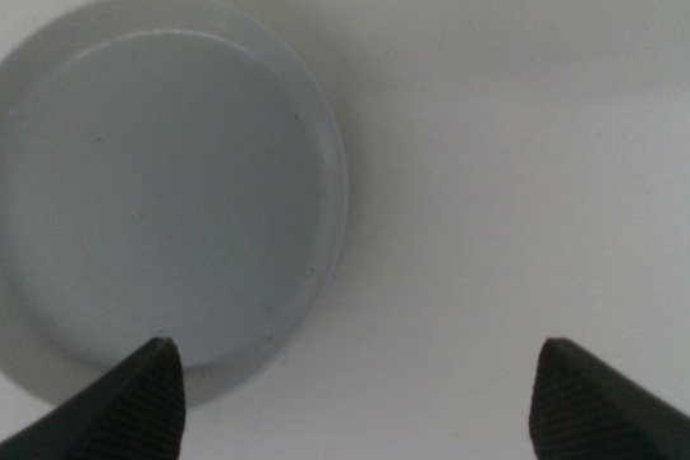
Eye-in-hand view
### How far must the end effector move forward until its tips are level with the grey bowl @ [146, 193]?
15 centimeters.

### Which way should I jog the tool to line it up with the grey bowl @ [146, 193], left or right?
Left.

